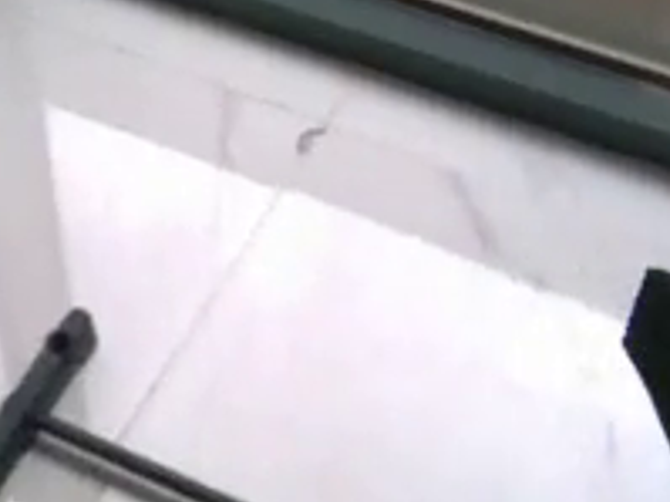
Tell me how far into the scene pixel <432, 341> sits, measured from the camera. Measure in cm. Answer: 115.8
Does the gap between the lens and pixel <476, 112> exceed 290 centimeters? Yes or no? Answer: no
Measure pixel <341, 422> to pixel <95, 119>, straight line. Measure in cm. Answer: 46.7
Can you tell me which is farther away, pixel <331, 379> or pixel <304, 38>? Answer: pixel <304, 38>
What's the distance from my viewpoint to pixel <341, 422> in cm? Answer: 109.7
Tell me the distance from the viewpoint to pixel <297, 379>. Measure in cm. Answer: 111.9
What's the z-distance of pixel <95, 119> from the camera in cm? Answer: 127.4
